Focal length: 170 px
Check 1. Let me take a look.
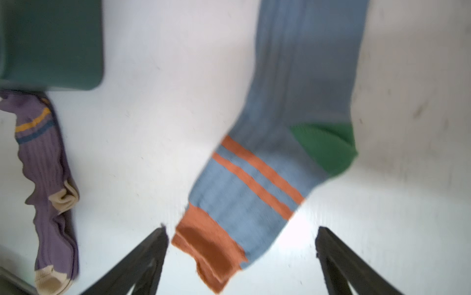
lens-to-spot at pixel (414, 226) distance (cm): 13
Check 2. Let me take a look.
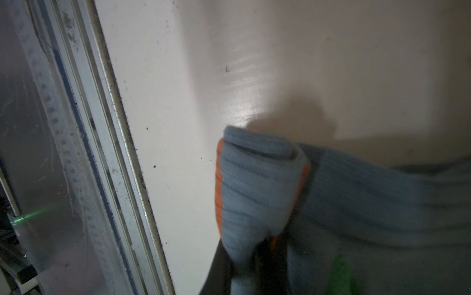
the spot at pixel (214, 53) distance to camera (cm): 9
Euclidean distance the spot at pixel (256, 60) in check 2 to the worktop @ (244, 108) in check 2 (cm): 2
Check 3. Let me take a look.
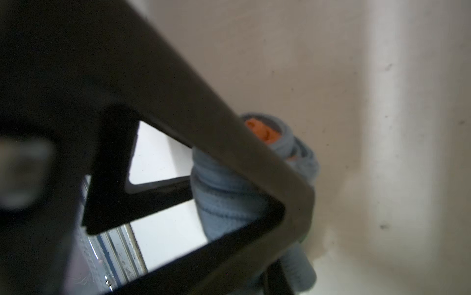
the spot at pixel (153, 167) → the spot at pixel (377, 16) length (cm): 16
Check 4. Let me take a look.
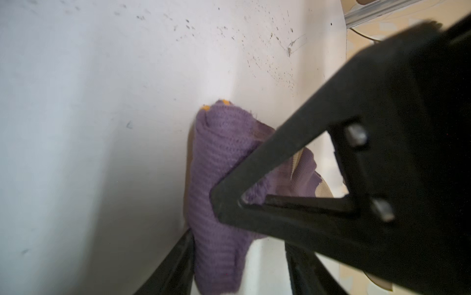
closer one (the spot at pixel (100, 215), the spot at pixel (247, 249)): spot at pixel (100, 215)
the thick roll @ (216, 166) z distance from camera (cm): 8
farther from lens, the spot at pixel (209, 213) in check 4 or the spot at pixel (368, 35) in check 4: spot at pixel (368, 35) in check 4
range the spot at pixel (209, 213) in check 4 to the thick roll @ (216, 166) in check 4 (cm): 2
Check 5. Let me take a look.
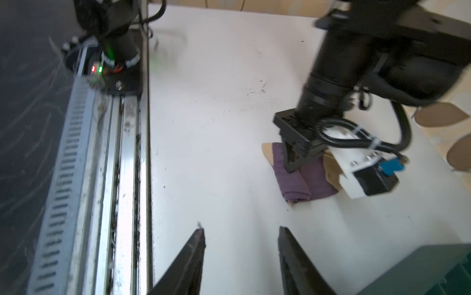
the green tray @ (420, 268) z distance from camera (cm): 24
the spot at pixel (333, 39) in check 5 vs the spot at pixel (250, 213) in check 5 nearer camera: spot at pixel (333, 39) in check 5
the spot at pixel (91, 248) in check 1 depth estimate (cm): 26
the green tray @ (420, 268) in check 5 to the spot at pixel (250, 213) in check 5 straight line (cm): 26
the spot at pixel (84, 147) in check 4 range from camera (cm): 7
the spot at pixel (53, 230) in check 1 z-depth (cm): 25
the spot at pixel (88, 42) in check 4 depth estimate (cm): 7
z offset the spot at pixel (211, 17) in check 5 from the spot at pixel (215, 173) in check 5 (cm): 22
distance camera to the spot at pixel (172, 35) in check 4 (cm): 9
